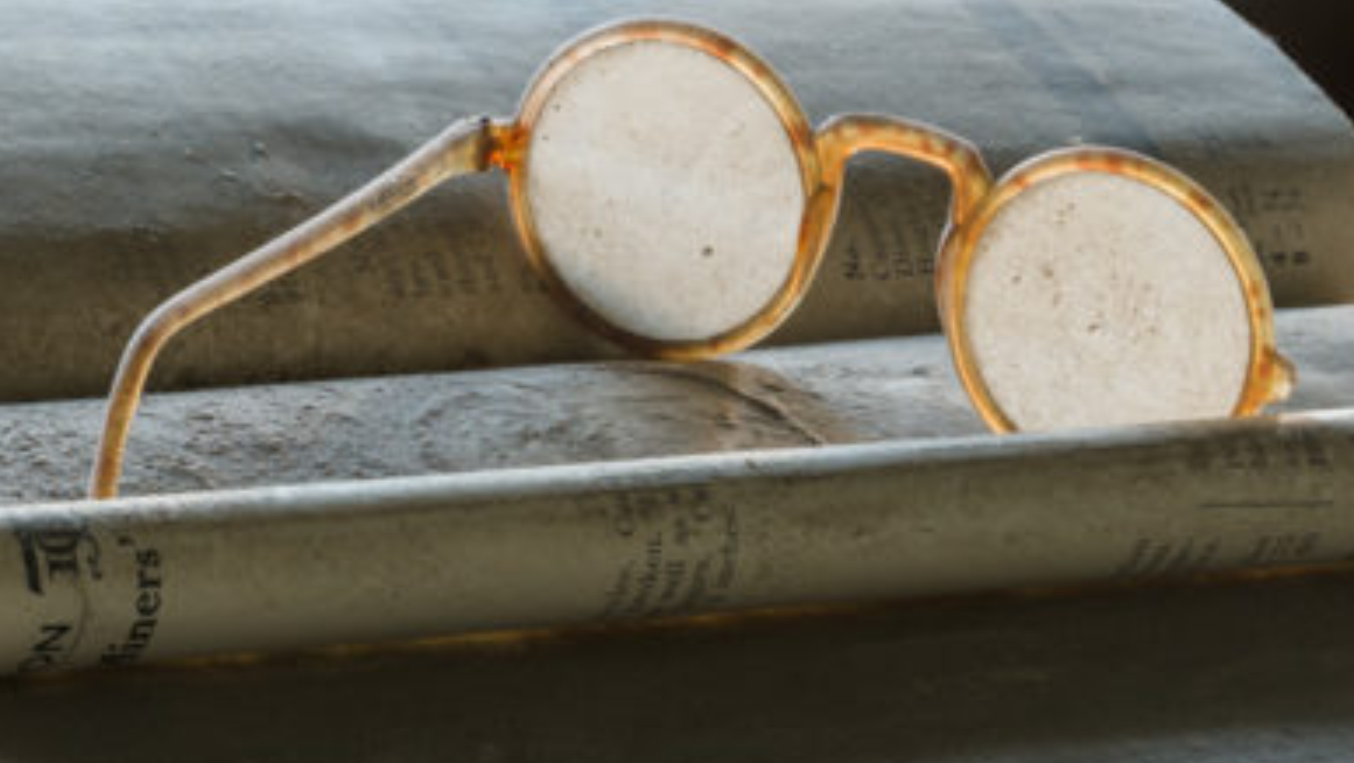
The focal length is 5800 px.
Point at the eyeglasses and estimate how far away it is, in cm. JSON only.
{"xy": [753, 222], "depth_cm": 81.9}
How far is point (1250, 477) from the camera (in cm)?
76.0
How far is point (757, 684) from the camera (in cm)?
72.4
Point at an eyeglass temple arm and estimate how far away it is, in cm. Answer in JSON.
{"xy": [274, 264], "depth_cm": 77.9}
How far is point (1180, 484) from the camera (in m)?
0.756
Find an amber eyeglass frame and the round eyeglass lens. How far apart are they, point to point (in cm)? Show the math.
Amber eyeglass frame: at (802, 264), depth ≈ 82.0 cm
Round eyeglass lens: at (663, 190), depth ≈ 82.1 cm
Difference in the image plane ≈ 2.2 cm
Depth difference = 82.1 - 82.0 = 0.1 cm
Distance = √(difference in the image plane² + depth difference²) = √(2.2² + 0.1²) = 2.2 cm
